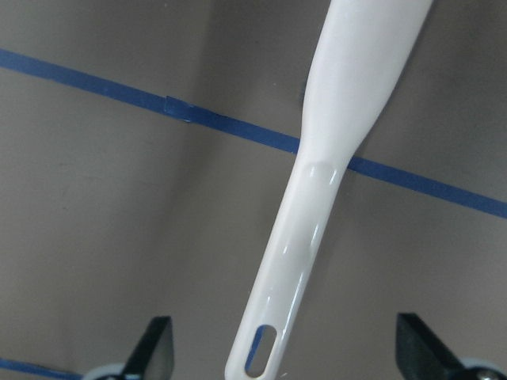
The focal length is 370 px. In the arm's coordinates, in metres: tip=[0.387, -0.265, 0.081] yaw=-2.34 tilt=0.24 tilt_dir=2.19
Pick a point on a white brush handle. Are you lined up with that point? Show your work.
White brush handle: at (367, 39)
Going straight down, the gripper lands at: (282, 304)
Gap right in the picture ≈ 0.034 m
Gap up in the picture ≈ 0.117 m
Picture right, in the arm's axes = (cos(yaw), sin(yaw)) = (cos(-2.34), sin(-2.34)) = (-0.696, -0.718)
Picture up, in the arm's axes = (-sin(yaw), cos(yaw)) = (0.718, -0.696)
Move = gap right × picture right + gap up × picture up = 0.034 × (-0.696, -0.718) + 0.117 × (0.718, -0.696) = (0.060, -0.106) m
Goal = tip + move = (0.387, -0.265) + (0.060, -0.106) = (0.447, -0.371) m
Distance to move = √(0.060² + (-0.106)²) = 0.122 m
Lined up (within 0.02 m)? 0.122 ≥ 0.02, so no
